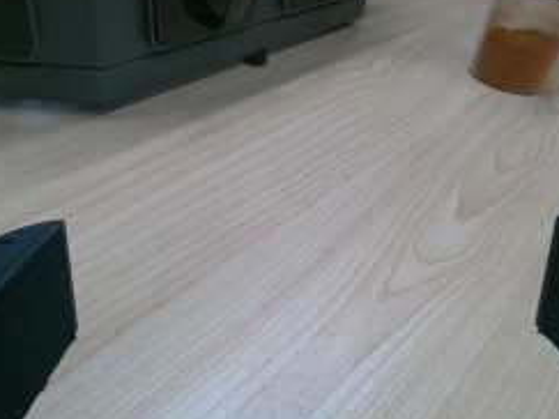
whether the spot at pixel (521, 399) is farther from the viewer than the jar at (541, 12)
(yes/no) no
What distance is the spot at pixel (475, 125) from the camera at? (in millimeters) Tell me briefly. Measured from the camera, the spot at pixel (475, 125) is 325 mm away.
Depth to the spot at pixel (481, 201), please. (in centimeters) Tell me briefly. The spot at pixel (481, 201) appears at a camera distance of 26.0 cm.
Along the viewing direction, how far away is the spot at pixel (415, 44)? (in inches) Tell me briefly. In this image, the depth of the spot at pixel (415, 44) is roughly 16.7 in.
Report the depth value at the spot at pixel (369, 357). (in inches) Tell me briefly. The range from the camera to the spot at pixel (369, 357) is 6.9 in.
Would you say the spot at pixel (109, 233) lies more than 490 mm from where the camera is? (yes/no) no
